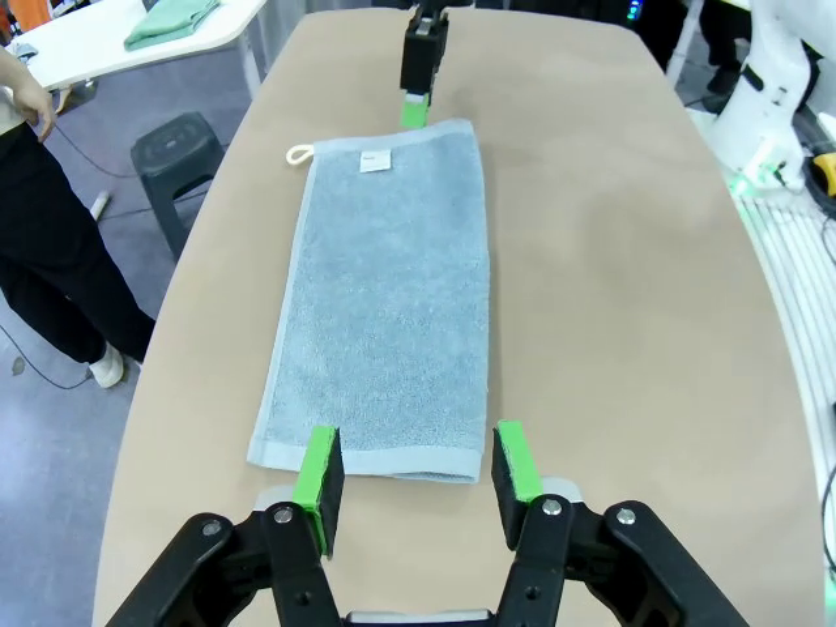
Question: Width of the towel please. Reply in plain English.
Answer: 17.4 centimetres or so.

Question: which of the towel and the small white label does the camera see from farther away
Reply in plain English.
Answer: The small white label.

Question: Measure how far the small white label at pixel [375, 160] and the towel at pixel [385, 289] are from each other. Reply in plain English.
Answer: It's about 16.6 centimetres.

